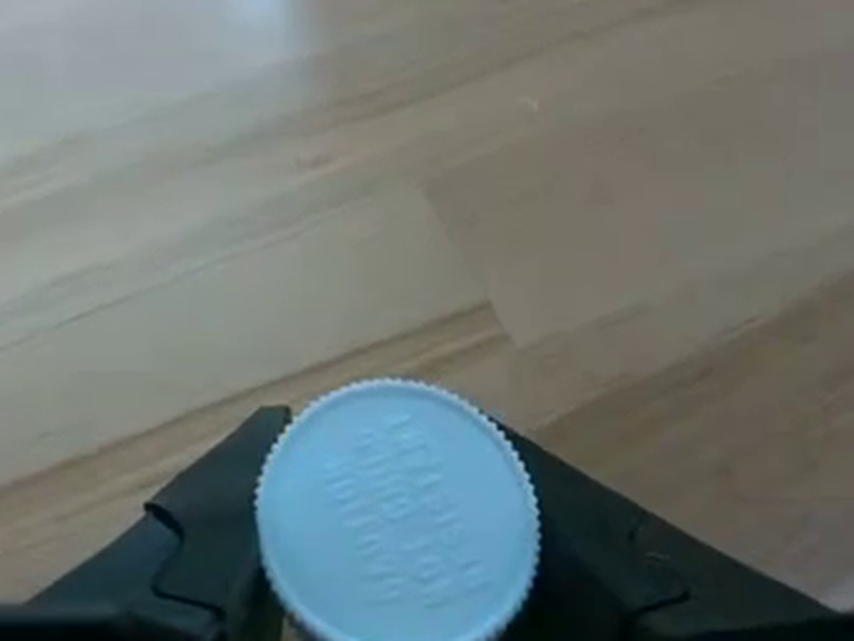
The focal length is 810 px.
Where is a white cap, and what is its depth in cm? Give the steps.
Position in the image: (269, 557)
Edges: (274, 586), (525, 472)
Apparent span = sqrt((525 - 274)^2 + (586 - 472)^2) = 276 px
True span: about 2.5 cm
Depth = focal length * true span / apparent span = 810 * 2.5 / 276 = 7.3 cm
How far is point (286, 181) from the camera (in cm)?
17.1
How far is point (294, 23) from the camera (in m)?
0.19
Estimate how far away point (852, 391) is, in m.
0.14
